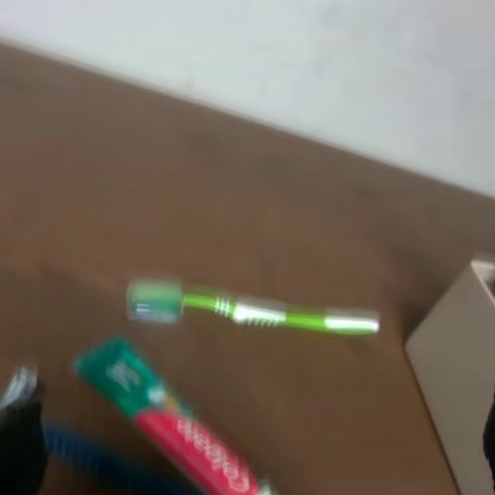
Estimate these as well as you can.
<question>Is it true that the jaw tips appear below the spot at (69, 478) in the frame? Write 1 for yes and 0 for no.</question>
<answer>0.</answer>
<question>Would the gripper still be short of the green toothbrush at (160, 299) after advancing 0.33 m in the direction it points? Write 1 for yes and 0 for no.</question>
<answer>0</answer>
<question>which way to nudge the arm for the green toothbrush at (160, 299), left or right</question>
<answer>Left.</answer>
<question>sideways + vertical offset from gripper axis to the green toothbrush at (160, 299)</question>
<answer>Left by 0.066 m and down by 0.094 m.</answer>
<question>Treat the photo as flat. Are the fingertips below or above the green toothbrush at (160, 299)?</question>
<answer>Below.</answer>
